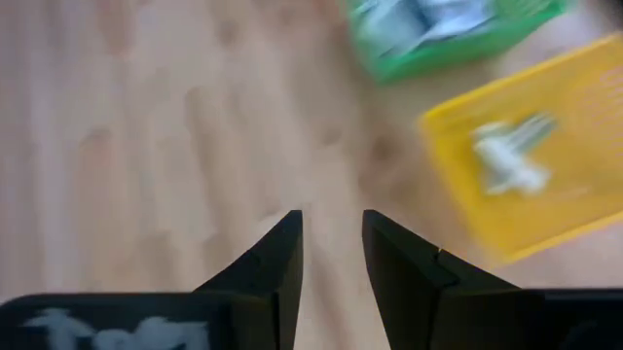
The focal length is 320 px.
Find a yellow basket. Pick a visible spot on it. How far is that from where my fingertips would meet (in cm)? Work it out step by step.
Where the fingertips would meet: at (340, 229), depth ≈ 10.9 cm
Yellow basket: at (569, 87), depth ≈ 25.5 cm
Forward = object depth − fingertip depth = 25.5 − 10.9 = 14.6 cm
Right of the fingertips ≈ 20.1 cm
Down from the fingertips ≈ -9.0 cm
Total distance = √(forward² + right² + down²) = √(14.6² + 20.1² + (-9.0)²) = 26.4 cm
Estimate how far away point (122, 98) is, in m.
0.34
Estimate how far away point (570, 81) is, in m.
0.25
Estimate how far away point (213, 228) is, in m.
0.29
